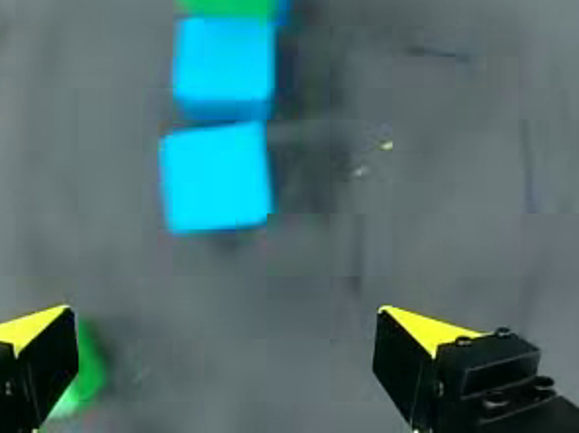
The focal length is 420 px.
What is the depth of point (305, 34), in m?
0.17
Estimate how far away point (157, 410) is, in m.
0.14
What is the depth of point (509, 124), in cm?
15.8
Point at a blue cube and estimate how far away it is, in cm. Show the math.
Pixel: (216, 171)
Opposite edges: (162, 184), (270, 172)
Apparent span = sqrt((270 - 162)**2 + (184 - 172)**2) = 109 px
True span ~ 3.3 cm
Depth = focal length * true span / apparent span = 420 * 3.3 / 109 = 12.7 cm
